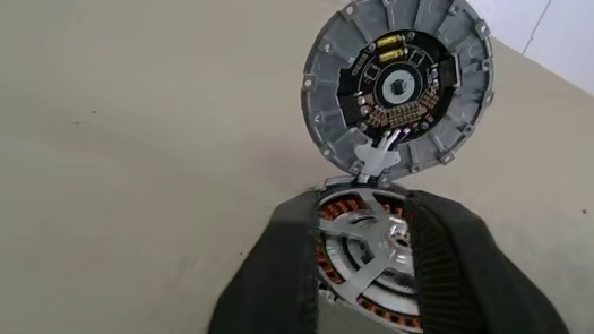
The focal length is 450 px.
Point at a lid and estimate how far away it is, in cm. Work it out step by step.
Pixel: (398, 84)
Edges: (305, 116), (490, 47)
Apparent span = sqrt((490 - 305)**2 + (116 - 47)**2) = 197 px
True span ~ 9.0 cm
Distance = focal length * true span / apparent span = 450 * 9.0 / 197 = 20.6 cm
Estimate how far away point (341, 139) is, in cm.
20.3
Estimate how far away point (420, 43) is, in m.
0.20
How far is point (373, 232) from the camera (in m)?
0.18
